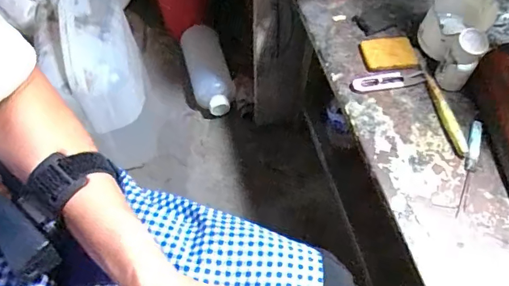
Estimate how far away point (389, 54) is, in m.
0.621
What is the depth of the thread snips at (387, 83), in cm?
60.6
